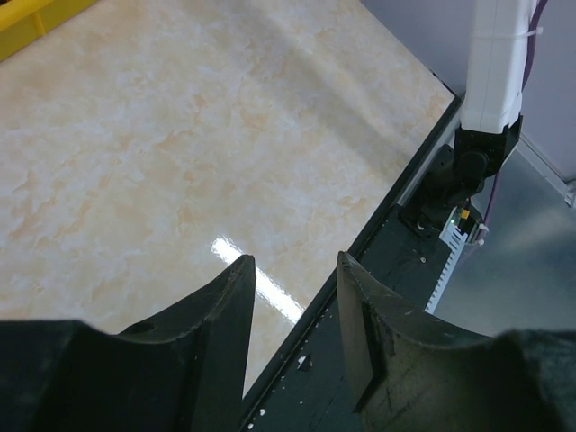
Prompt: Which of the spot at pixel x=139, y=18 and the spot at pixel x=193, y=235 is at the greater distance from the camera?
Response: The spot at pixel x=139, y=18

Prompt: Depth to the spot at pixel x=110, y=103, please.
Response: Approx. 0.407m

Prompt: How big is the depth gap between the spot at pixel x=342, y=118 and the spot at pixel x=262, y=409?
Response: Approx. 0.191m

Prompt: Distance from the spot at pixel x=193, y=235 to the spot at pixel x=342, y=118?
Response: Approx. 0.301m

